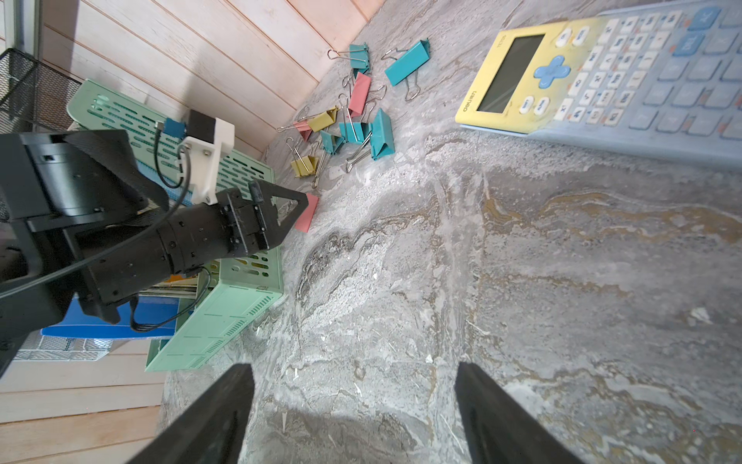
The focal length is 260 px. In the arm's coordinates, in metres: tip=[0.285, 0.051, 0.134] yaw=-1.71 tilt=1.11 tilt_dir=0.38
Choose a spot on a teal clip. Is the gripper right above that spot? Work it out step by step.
Teal clip: at (382, 139)
Where the gripper would land: (488, 369)
Gap right in the image ≈ -0.066 m
Gap up in the image ≈ 0.214 m
Image right, in the arm's axes = (cos(yaw), sin(yaw)) = (cos(-1.71), sin(-1.71)) = (-0.139, -0.990)
Image up, in the arm's axes = (-sin(yaw), cos(yaw)) = (0.990, -0.139)
Move = gap right × image right + gap up × image up = -0.066 × (-0.139, -0.990) + 0.214 × (0.990, -0.139) = (0.221, 0.036) m
Target = tip + move = (0.285, 0.051) + (0.221, 0.036) = (0.506, 0.087) m
Length of the move = √(0.221² + 0.036²) = 0.224 m
Lined up (within 0.02 m)? 0.224 ≥ 0.02, so no
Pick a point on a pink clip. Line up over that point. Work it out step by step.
Pink clip: at (361, 86)
Where the gripper would land: (488, 369)
Gap right in the image ≈ -0.097 m
Gap up in the image ≈ 0.321 m
Image right, in the arm's axes = (cos(yaw), sin(yaw)) = (cos(-1.71), sin(-1.71)) = (-0.139, -0.990)
Image up, in the arm's axes = (-sin(yaw), cos(yaw)) = (0.990, -0.139)
Move = gap right × image right + gap up × image up = -0.097 × (-0.139, -0.990) + 0.321 × (0.990, -0.139) = (0.331, 0.051) m
Target = tip + move = (0.285, 0.051) + (0.331, 0.051) = (0.616, 0.102) m
Length of the move = √(0.331² + 0.051²) = 0.335 m
Lined up to begin with (within 0.02 m)? 0.335 ≥ 0.02, so no
